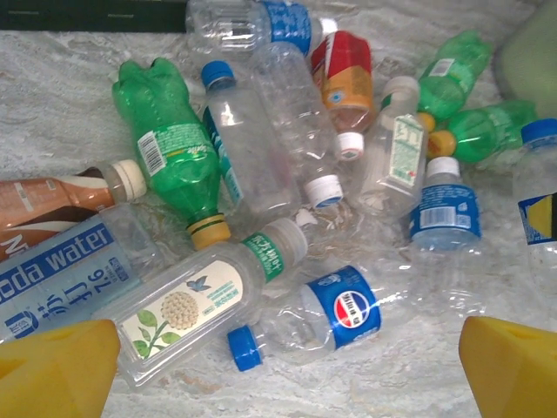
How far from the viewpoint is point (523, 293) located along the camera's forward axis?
0.374 metres

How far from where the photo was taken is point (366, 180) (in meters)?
0.315

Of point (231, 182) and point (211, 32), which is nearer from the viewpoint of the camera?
point (231, 182)

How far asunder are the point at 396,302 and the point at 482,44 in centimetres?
34.8

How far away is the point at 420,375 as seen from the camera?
30.6 centimetres

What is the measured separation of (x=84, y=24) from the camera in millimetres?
329

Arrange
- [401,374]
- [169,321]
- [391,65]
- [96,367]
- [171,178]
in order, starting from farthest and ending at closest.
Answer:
[391,65], [401,374], [171,178], [169,321], [96,367]

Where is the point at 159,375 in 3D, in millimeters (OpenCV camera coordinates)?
(-75, 101, 206)

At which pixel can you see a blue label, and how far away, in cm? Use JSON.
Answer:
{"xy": [352, 306], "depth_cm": 25.1}

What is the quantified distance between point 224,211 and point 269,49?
0.160 metres

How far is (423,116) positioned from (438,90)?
0.036m

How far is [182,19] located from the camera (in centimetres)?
35.3

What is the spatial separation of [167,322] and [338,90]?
0.259 m

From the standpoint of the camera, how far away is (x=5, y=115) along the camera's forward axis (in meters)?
0.288

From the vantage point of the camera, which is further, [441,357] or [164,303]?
[441,357]

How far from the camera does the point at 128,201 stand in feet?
0.908

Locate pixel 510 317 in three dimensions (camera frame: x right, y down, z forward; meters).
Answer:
(0.241, 0.114, 0.357)

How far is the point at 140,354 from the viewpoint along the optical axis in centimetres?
19.9

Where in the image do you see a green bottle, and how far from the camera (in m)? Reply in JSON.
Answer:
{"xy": [174, 148], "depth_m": 0.256}
